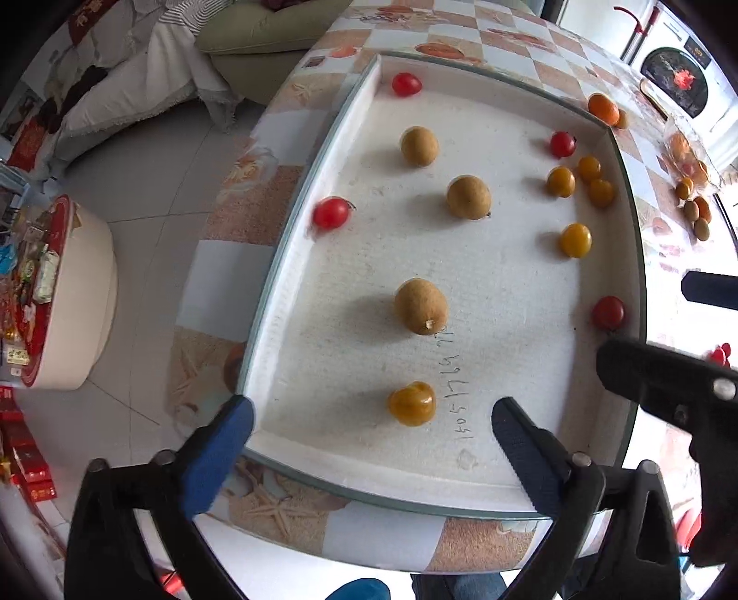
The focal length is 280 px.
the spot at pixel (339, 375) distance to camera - 14.5 centimetres.
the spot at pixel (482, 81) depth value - 15.8 centimetres.
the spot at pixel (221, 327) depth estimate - 15.7 centimetres.
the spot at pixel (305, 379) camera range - 14.6 centimetres.
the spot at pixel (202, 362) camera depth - 15.4 centimetres.
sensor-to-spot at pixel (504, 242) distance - 15.2 centimetres.
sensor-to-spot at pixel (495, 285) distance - 14.7 centimetres.
